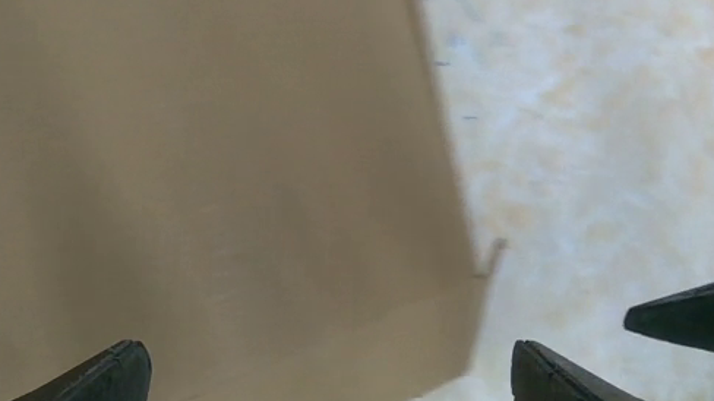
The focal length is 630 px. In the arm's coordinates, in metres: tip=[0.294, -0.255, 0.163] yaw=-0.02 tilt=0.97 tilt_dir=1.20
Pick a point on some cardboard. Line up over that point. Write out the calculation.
Cardboard: pixel (69, 136)
Where the gripper would land: (218, 334)
Offset right in the image ≈ -0.051 m
Offset up in the image ≈ 0.065 m
Image right, in the arm's axes = (cos(yaw), sin(yaw)) = (cos(-0.02), sin(-0.02)) = (1.000, -0.020)
Image up, in the arm's axes = (-sin(yaw), cos(yaw)) = (0.020, 1.000)
Move = offset right × image right + offset up × image up = -0.051 × (1.000, -0.020) + 0.065 × (0.020, 1.000) = (-0.050, 0.066) m
New position = tip + move = (0.294, -0.255) + (-0.050, 0.066) = (0.244, -0.189) m
Distance to move = √((-0.050)² + 0.066²) = 0.083 m
Lined up before moving (within 0.02 m)? 0.083 ≥ 0.02, so no
